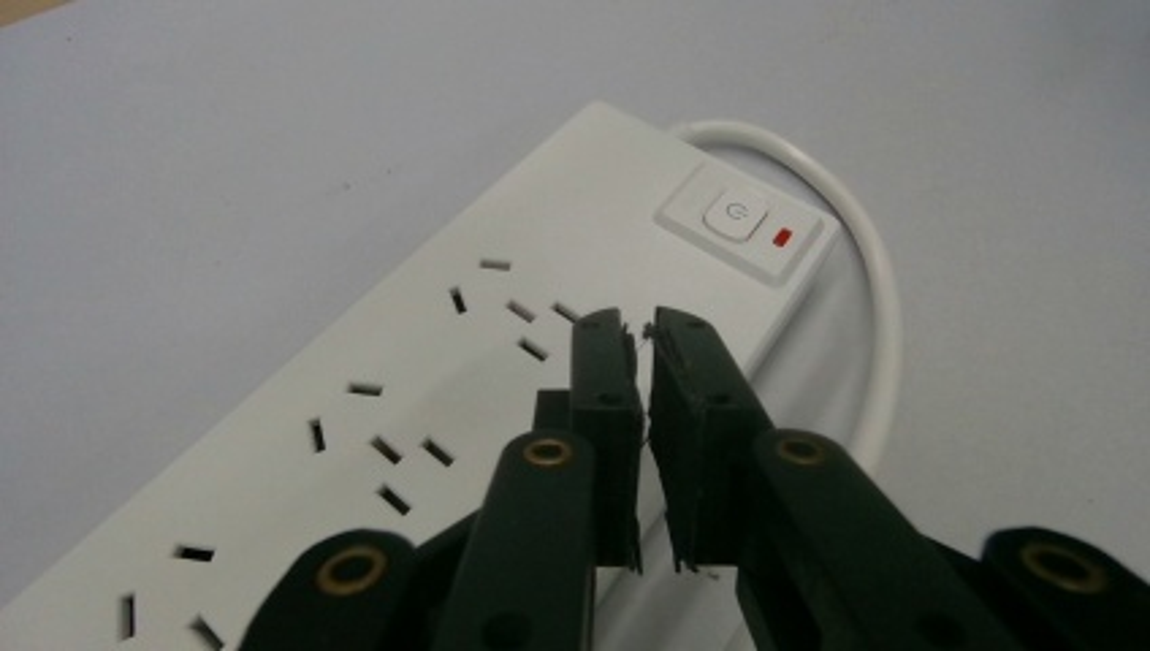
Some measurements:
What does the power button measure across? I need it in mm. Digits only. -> 13
